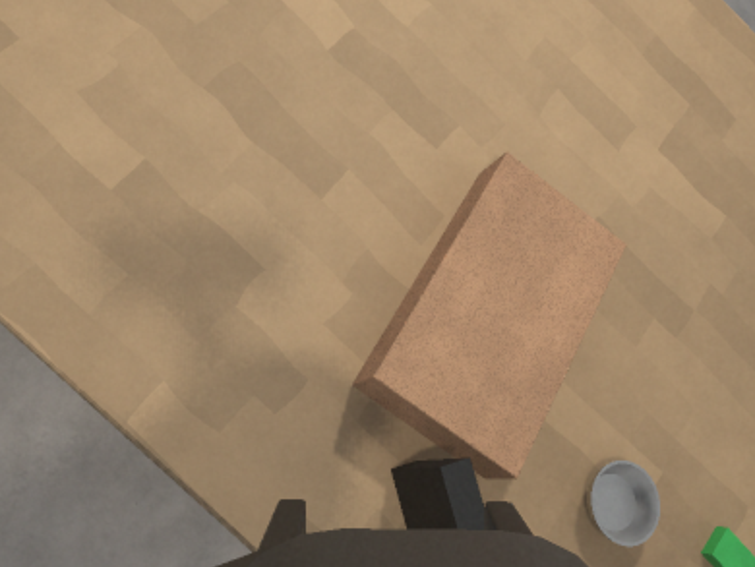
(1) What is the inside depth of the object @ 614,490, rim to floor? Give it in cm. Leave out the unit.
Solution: 1.6
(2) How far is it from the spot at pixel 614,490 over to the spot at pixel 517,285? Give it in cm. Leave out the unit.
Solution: 18.8
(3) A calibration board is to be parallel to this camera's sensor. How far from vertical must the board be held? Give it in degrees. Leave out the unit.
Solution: 64
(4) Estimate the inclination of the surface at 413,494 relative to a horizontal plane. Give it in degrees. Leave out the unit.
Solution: 90
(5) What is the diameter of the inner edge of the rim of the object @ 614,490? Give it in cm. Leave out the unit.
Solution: 5.9
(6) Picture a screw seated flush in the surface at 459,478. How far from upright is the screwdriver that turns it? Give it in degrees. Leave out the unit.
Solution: 0
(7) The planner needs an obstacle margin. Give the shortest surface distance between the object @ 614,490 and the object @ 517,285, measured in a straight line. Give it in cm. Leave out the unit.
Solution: 7.2
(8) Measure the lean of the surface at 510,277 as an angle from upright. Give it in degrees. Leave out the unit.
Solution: 90
